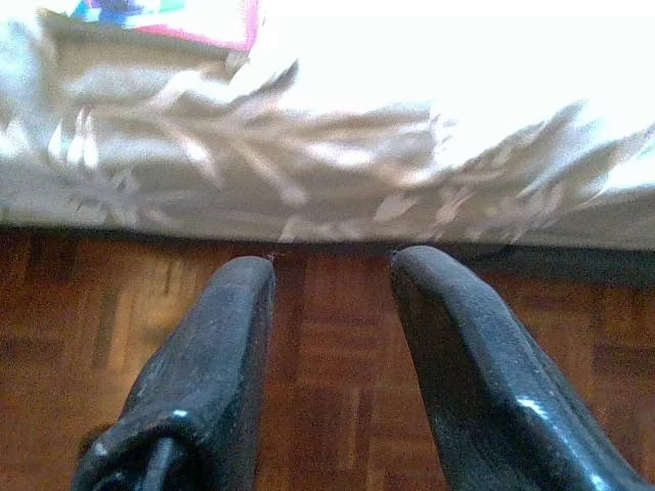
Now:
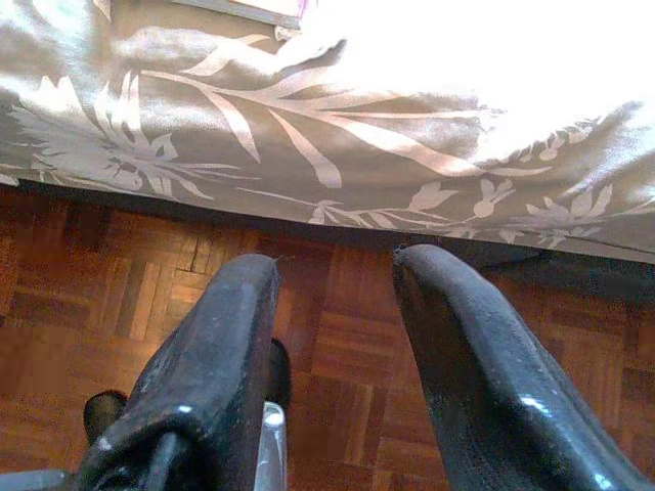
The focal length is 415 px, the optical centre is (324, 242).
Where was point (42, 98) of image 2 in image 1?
out of view
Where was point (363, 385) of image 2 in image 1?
[349, 388]
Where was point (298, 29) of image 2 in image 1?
[247, 57]
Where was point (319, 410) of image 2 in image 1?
[310, 413]
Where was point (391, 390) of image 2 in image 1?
[380, 388]
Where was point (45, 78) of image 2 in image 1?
out of view
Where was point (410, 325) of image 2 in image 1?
on the gripper
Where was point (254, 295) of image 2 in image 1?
on the gripper
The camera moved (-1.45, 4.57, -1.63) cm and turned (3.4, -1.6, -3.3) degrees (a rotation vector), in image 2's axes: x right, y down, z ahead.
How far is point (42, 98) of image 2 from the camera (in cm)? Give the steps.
Match in image 1: out of view, so can't triangulate
Depth ≈ 30.3 cm
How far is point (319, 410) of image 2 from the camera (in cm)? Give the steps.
Match in image 1: (310, 413)
Lens distortion: small
Corrected for the turn = (310, 413) rotated by (-3.4, 1.6, 3.3) degrees = (311, 442)
Parallax in y = 442 - 410 = 32 px
Pixels from centre = 442 - 242 = 200 px
Depth = (focal length · move down - pixels from centre · move ahead) / parallax = (415 · 4.57 - 200 · (-1.63)) / 32 = (1896.55 - (-326)) / 32 = 2222.55 / 32 = 69.5 cm
